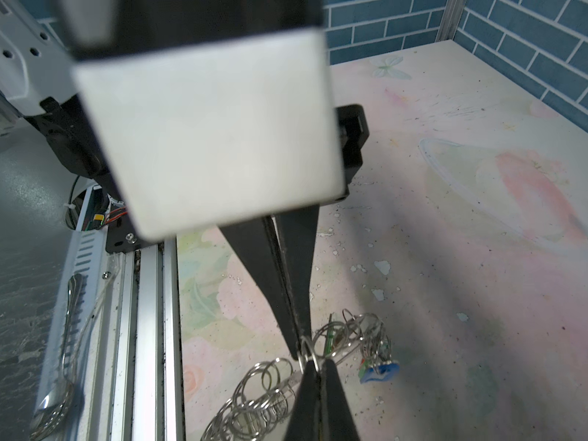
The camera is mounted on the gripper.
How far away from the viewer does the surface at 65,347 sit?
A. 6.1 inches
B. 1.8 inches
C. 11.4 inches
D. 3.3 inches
C
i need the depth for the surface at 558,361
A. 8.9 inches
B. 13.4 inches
A
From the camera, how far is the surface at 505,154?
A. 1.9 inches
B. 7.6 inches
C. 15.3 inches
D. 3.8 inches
C
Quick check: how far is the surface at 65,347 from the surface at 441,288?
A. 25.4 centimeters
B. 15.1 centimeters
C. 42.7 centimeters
C
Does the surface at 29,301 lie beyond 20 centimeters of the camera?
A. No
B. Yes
B
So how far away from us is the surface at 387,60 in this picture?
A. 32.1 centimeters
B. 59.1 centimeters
B
